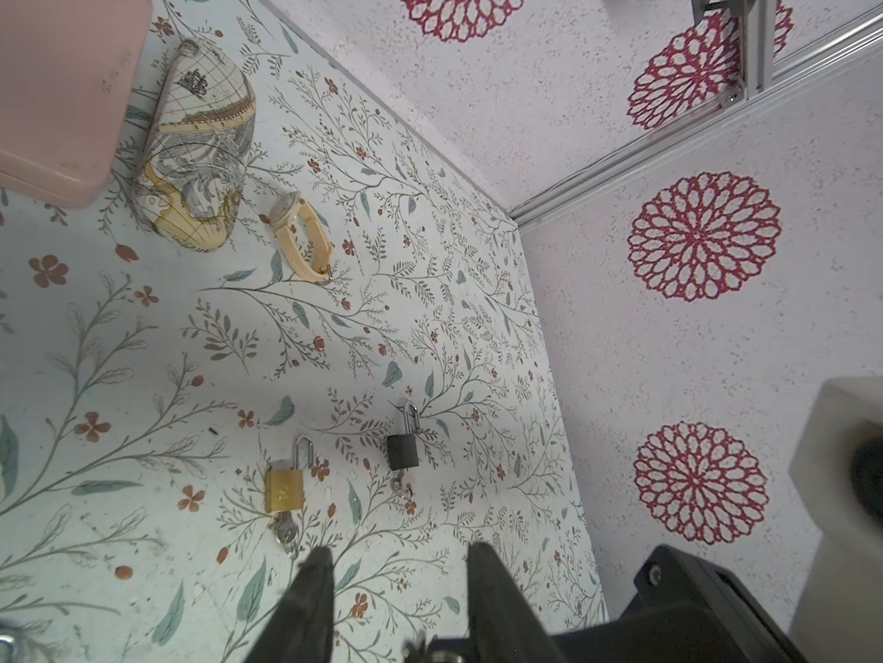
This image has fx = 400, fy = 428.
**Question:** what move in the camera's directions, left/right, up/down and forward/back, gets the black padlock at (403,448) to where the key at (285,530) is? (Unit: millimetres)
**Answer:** left 76 mm / down 24 mm / back 100 mm

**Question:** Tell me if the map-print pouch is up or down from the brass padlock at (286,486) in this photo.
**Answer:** up

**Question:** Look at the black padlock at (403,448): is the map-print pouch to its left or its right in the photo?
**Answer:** left

